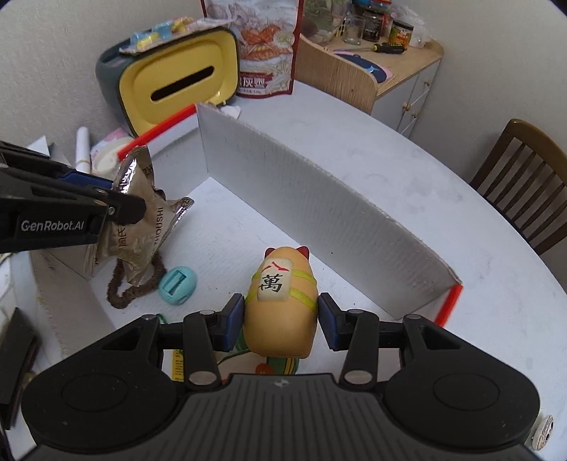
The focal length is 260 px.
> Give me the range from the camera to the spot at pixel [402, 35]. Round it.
It's about 53 cm away.
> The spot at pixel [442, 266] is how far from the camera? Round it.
15 cm.
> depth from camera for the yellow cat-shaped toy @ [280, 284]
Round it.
Maybe 14 cm.
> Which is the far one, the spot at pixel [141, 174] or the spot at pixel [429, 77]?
The spot at pixel [429, 77] lies farther out.
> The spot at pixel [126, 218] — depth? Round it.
I'd estimate 15 cm.
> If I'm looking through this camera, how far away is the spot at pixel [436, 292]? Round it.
About 17 cm.
